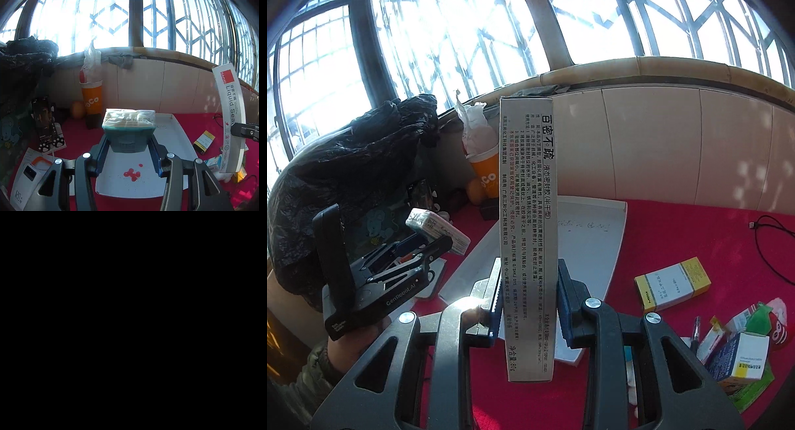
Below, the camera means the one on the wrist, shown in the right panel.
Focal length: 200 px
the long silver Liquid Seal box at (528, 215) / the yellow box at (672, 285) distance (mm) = 258
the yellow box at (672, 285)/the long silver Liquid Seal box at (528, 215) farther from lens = yellow box
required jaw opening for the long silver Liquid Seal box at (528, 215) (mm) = 26
